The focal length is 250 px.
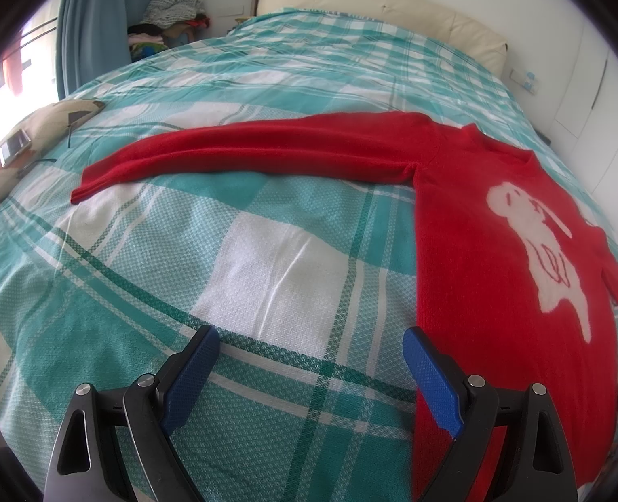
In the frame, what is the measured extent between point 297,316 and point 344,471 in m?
0.077

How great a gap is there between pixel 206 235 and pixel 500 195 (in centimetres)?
28.8

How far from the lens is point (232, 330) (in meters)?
0.111

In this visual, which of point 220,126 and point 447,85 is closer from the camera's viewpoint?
point 220,126

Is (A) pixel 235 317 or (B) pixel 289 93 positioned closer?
(A) pixel 235 317

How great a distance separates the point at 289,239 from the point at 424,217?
101mm

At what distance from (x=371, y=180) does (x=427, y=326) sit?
12.9cm

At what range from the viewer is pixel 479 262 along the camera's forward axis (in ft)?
0.479

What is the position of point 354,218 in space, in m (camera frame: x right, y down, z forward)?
(0.032, -0.023, 0.173)

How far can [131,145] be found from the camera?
197 millimetres

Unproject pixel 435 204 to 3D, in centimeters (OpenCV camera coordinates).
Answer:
(10.0, -3.8, 17.8)

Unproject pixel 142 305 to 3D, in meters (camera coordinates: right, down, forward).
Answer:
(-0.093, 0.030, 0.115)

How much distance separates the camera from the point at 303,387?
0.096m

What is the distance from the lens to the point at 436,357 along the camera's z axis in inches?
3.21

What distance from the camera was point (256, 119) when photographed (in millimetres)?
242

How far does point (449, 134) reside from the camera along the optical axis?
0.273 metres

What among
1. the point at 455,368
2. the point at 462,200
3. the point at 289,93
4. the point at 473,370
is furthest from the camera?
the point at 289,93

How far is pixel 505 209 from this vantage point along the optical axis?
0.655 feet

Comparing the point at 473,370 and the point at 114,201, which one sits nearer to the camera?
the point at 473,370

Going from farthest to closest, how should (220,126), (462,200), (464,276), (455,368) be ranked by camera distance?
(220,126)
(462,200)
(464,276)
(455,368)

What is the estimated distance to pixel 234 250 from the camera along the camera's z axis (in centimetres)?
13.8

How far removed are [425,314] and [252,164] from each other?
0.161 m

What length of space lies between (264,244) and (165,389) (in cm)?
9.6
